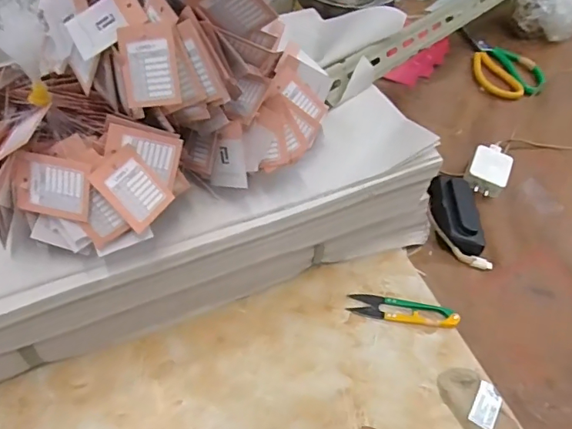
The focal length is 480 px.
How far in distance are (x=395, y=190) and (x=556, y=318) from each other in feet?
0.723

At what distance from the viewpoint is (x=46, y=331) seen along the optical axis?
0.370 m

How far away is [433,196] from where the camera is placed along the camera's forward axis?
0.565 meters

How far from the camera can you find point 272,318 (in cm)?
45.5

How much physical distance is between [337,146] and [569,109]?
458 mm

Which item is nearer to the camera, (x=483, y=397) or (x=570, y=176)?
(x=483, y=397)

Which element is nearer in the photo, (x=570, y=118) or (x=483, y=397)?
(x=483, y=397)

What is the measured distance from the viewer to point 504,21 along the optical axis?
0.811 m

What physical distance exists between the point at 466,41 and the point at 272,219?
567 millimetres

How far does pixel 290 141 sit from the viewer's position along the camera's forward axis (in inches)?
14.37

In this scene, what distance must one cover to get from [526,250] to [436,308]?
151mm

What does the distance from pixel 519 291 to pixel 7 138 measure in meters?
0.488

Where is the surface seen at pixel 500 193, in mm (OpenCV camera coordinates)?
(263, -25, 600)

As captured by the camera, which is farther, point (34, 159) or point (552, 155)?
point (552, 155)

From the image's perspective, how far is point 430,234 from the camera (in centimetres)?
53.1

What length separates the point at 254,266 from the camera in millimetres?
438

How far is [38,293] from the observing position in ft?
1.126

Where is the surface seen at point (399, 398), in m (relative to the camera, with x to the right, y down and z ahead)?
(0.097, 0.159, 0.419)

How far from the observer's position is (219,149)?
364mm

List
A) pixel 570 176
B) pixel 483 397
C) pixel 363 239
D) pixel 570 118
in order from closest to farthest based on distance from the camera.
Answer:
pixel 483 397, pixel 363 239, pixel 570 176, pixel 570 118

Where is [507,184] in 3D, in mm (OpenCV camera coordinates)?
(274, -37, 606)

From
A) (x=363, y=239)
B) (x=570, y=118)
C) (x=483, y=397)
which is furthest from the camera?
(x=570, y=118)

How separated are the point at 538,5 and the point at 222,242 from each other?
666mm
